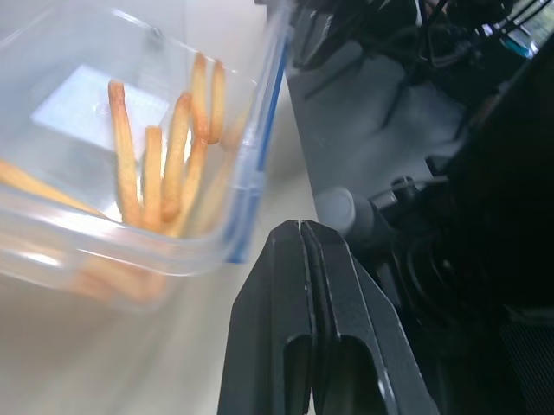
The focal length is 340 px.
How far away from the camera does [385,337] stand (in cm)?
5.9

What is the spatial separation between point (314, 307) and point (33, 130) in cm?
17.9

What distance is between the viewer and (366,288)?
67 mm

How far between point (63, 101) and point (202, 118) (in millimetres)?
75

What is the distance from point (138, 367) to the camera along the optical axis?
13.8 centimetres

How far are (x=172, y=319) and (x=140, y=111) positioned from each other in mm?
117

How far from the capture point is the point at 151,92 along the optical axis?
0.663 ft

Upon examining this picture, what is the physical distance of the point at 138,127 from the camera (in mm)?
192

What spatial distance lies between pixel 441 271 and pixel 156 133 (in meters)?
0.320

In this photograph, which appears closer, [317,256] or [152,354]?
[317,256]

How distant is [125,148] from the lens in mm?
177

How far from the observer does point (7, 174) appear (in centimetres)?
14.6

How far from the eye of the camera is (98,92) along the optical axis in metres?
0.191

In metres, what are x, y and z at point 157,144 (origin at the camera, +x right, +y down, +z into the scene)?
(-0.064, -0.035, 0.183)

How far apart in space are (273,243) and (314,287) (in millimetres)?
15

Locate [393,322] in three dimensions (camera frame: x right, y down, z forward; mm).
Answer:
(21, 21, 62)

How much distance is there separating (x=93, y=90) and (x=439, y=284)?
0.357 m

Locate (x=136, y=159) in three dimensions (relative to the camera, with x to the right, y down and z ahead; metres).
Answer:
(-0.075, -0.027, 0.182)

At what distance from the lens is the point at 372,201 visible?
46.8 cm

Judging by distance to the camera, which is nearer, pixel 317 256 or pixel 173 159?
pixel 317 256

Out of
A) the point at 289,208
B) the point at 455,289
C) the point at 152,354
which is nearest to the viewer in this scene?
the point at 152,354

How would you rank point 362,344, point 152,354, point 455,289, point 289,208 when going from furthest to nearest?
point 455,289, point 289,208, point 152,354, point 362,344

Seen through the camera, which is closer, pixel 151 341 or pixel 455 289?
pixel 151 341
